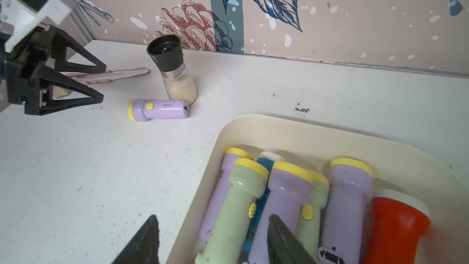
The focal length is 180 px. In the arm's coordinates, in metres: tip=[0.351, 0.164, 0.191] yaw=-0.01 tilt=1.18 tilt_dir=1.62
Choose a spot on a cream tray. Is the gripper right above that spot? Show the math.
Cream tray: pixel (264, 133)
Where the gripper would land: (230, 254)
Gap right in the picture ≈ 0.060 m
Gap up in the picture ≈ 0.146 m
Picture right, in the arm's axes = (cos(yaw), sin(yaw)) = (cos(-0.01), sin(-0.01)) = (1.000, -0.010)
Picture up, in the arm's axes = (-sin(yaw), cos(yaw)) = (0.010, 1.000)
Move = gap right × picture right + gap up × picture up = 0.060 × (1.000, -0.010) + 0.146 × (0.010, 1.000) = (0.061, 0.145) m
Target = tip + move = (0.351, 0.164) + (0.061, 0.145) = (0.412, 0.309) m
Distance to move = √(0.061² + 0.145²) = 0.157 m
Lined up (within 0.02 m)? 0.157 ≥ 0.02, so no
